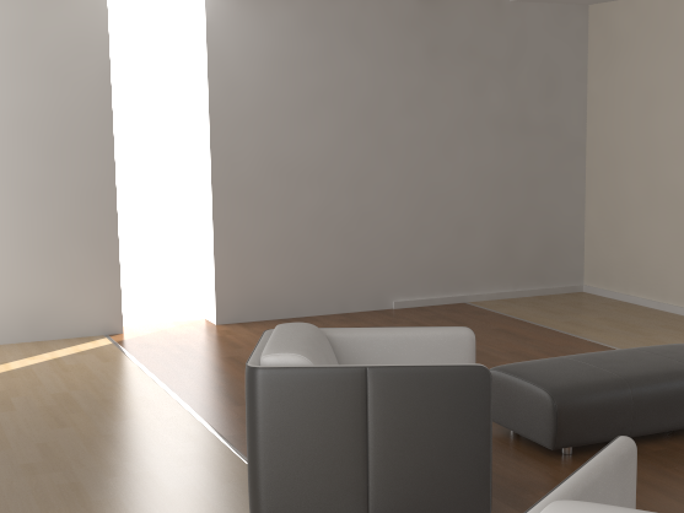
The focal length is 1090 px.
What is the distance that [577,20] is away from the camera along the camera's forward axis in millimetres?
9347

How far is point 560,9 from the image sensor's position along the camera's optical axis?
30.4 ft

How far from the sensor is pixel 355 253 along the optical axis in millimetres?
8780

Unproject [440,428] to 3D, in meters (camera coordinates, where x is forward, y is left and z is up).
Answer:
(3.99, -0.36, -0.64)

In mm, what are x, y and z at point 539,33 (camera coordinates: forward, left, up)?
(9214, -1680, 1891)

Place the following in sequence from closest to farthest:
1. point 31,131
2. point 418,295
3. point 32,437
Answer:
1. point 32,437
2. point 31,131
3. point 418,295

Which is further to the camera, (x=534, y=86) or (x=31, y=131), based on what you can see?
(x=534, y=86)

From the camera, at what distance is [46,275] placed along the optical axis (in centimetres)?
787

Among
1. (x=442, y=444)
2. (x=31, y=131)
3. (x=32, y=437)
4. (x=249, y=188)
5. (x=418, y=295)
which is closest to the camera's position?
(x=442, y=444)

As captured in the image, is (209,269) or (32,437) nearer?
(32,437)

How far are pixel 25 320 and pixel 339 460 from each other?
14.6 ft

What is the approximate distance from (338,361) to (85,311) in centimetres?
378

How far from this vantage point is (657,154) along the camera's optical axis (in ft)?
28.3

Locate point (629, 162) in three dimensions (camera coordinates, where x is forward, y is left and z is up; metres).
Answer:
(8.98, -2.40, 0.78)

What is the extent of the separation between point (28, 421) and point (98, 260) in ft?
7.77

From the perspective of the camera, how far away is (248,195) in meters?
8.38

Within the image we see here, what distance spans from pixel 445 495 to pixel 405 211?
505 cm

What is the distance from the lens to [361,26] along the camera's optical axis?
858cm

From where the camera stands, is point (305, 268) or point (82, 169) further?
point (305, 268)

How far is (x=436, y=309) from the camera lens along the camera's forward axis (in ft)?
29.1

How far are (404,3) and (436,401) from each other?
5367mm

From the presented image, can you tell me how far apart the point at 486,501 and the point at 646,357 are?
1.75m

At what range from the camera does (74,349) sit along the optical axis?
24.9 ft
